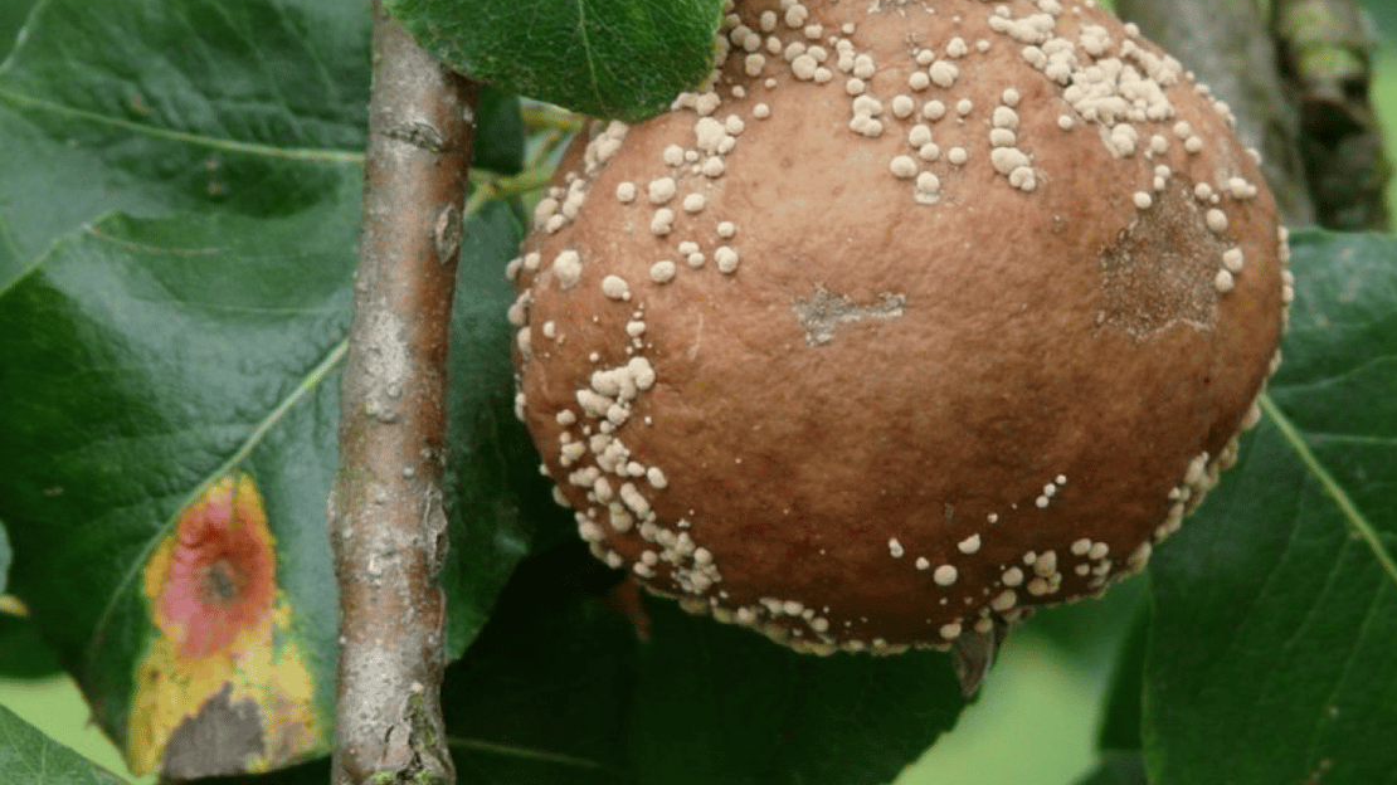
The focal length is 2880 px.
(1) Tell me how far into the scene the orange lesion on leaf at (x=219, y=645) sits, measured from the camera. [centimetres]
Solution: 25.0 cm
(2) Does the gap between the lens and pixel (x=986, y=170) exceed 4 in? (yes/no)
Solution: yes
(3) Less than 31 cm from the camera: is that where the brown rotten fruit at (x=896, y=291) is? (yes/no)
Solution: yes
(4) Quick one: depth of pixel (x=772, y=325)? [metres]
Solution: 0.223 m
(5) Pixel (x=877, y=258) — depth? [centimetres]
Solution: 22.3 cm
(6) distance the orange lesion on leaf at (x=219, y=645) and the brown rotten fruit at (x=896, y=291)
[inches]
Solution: 2.8 in
